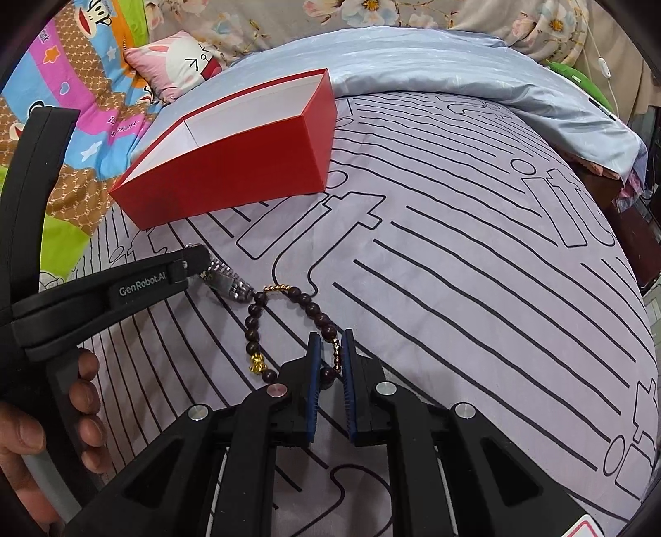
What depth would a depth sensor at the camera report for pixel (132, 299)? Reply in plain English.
Pixel (132, 299) has a depth from the camera of 81 mm.

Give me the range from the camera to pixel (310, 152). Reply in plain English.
The distance between the camera and pixel (310, 152) comes out to 161 mm.

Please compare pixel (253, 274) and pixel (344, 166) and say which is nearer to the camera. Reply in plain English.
Out of pixel (253, 274) and pixel (344, 166), closest to the camera is pixel (253, 274).

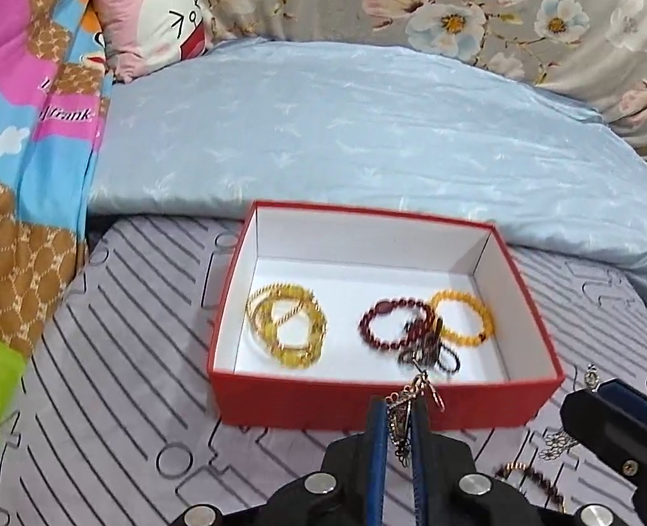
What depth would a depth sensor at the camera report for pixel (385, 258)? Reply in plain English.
Pixel (385, 258) has a depth from the camera of 385 mm.

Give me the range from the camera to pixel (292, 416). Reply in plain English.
The distance between the camera and pixel (292, 416) comes out to 237 mm.

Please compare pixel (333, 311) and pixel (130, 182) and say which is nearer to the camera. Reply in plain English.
Out of pixel (333, 311) and pixel (130, 182), closest to the camera is pixel (333, 311).

